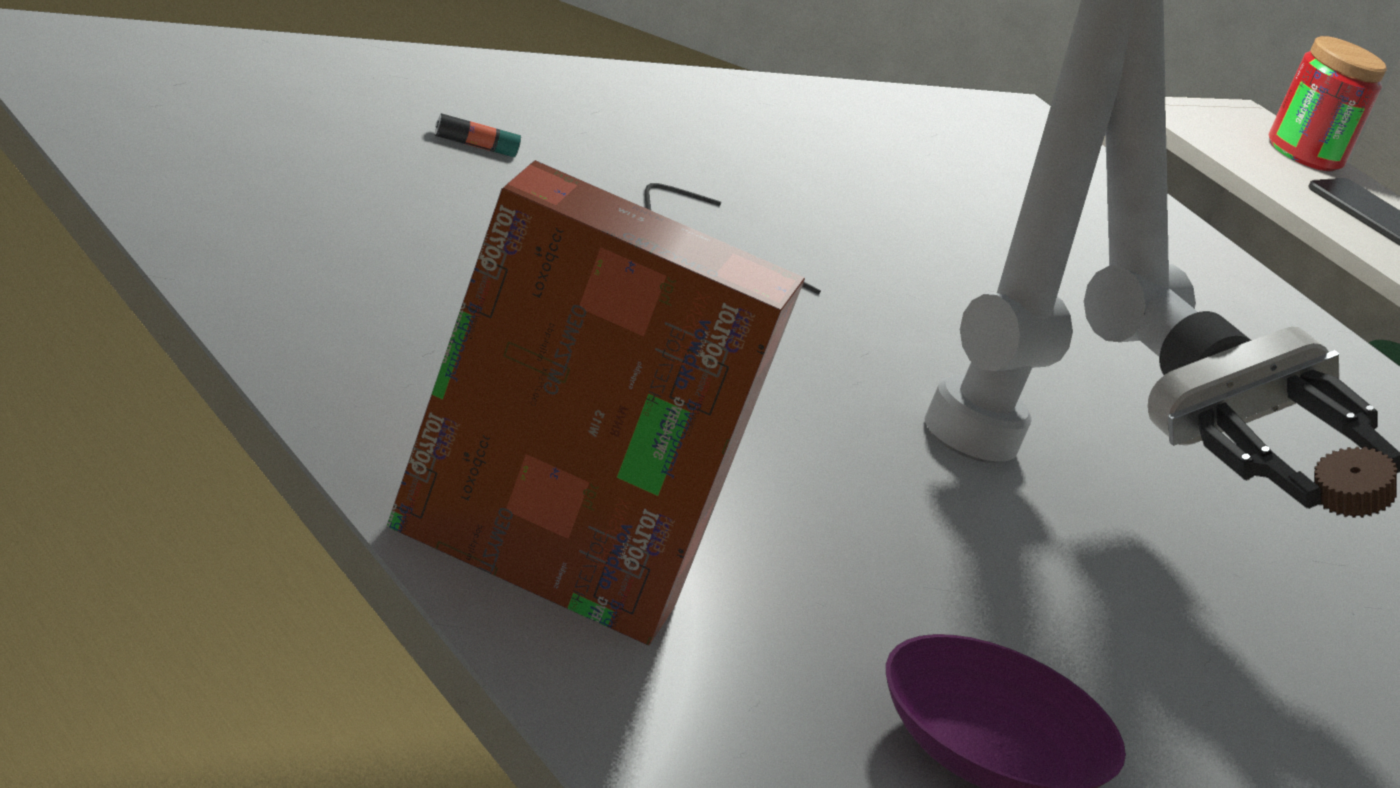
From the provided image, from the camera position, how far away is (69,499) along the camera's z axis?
2.96 m

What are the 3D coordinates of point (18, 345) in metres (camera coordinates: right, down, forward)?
(-0.755, -0.054, 3.211)

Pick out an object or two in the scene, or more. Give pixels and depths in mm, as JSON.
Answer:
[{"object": "battery", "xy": [477, 135], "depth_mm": 2239}, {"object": "gear", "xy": [1356, 482], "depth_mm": 1836}]

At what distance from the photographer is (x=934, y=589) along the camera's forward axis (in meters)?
1.86

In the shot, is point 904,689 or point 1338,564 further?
point 1338,564

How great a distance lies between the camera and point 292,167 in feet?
6.88

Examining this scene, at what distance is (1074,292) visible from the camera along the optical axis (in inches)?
95.19

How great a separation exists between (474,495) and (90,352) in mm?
1684

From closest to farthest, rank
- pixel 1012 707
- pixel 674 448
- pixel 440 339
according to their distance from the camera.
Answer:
1. pixel 674 448
2. pixel 1012 707
3. pixel 440 339

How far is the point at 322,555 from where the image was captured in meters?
3.04

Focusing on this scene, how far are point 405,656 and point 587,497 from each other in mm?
1309

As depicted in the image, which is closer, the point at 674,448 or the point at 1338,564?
the point at 674,448

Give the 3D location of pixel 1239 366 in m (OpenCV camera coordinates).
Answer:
(0.361, -0.018, 1.937)

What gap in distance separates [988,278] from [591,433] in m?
0.81

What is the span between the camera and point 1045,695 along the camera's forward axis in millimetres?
1735

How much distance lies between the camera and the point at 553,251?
1601 millimetres

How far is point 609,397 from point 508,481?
0.08 metres

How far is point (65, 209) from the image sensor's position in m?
1.95
